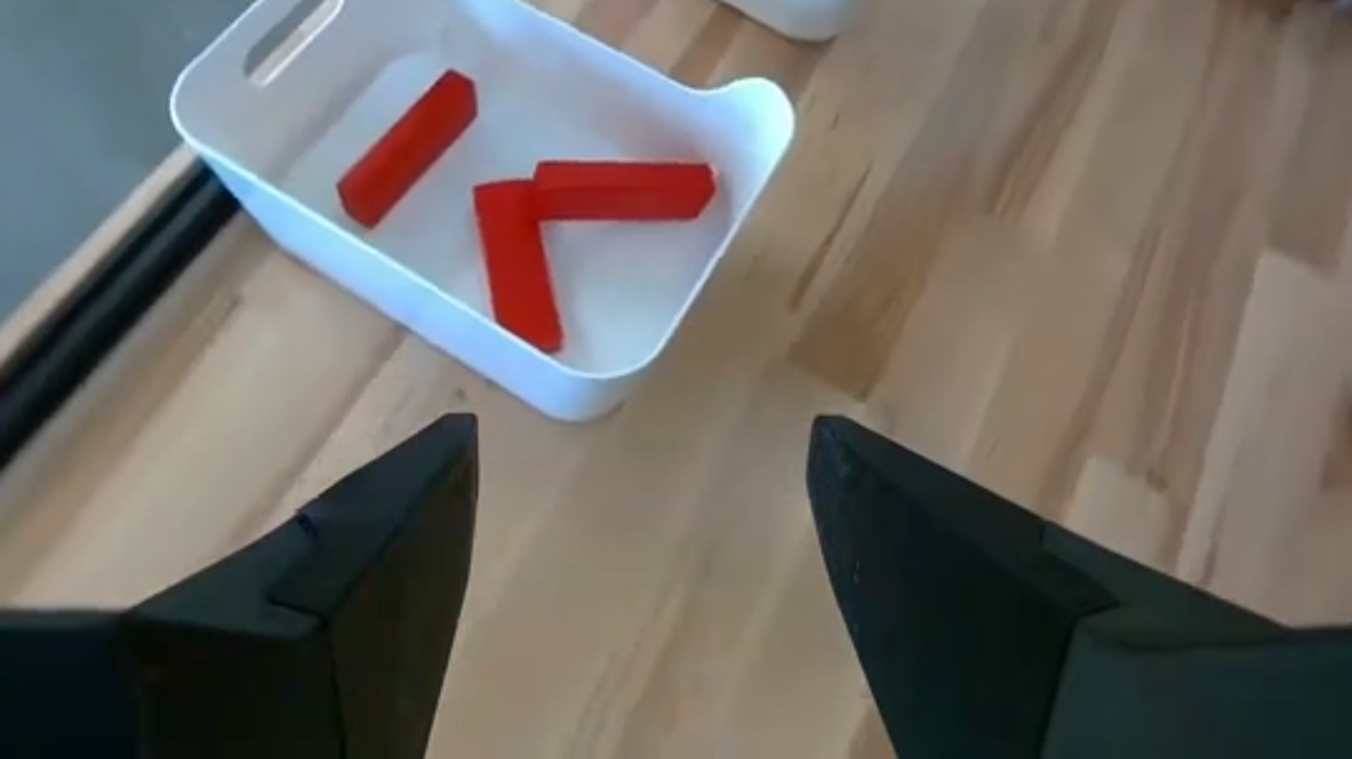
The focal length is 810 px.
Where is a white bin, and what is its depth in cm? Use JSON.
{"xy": [574, 103], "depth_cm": 37.1}
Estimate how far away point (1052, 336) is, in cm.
35.4
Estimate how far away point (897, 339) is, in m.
0.349
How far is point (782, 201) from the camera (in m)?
0.375
